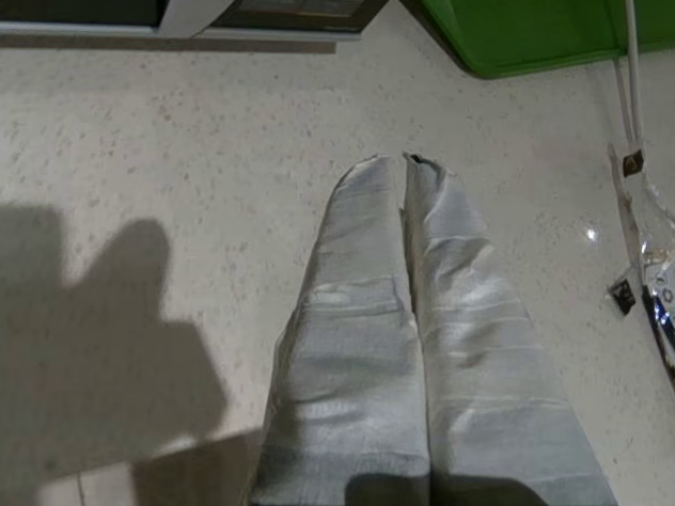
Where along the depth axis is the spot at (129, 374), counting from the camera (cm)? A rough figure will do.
33 centimeters
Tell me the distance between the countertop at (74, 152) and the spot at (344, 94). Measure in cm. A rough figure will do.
18 centimeters
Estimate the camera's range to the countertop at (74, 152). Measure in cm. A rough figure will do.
35 centimeters
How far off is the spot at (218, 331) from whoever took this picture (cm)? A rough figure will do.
36 centimeters
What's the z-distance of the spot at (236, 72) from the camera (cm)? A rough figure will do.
41 centimeters
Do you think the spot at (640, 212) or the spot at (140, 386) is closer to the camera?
The spot at (140, 386)
